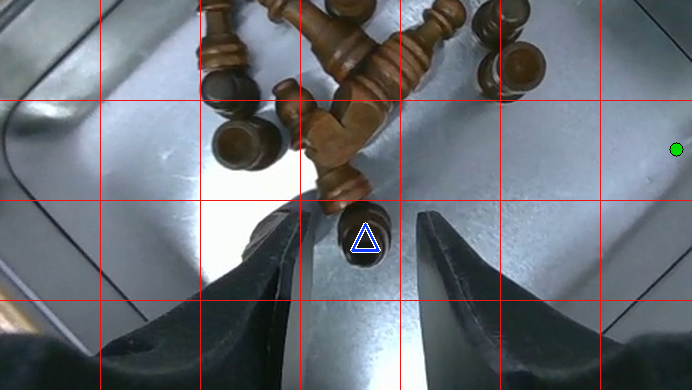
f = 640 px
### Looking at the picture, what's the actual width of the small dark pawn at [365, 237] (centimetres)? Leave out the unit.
1.5

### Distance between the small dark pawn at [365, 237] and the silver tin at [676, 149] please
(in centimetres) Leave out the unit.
10.4

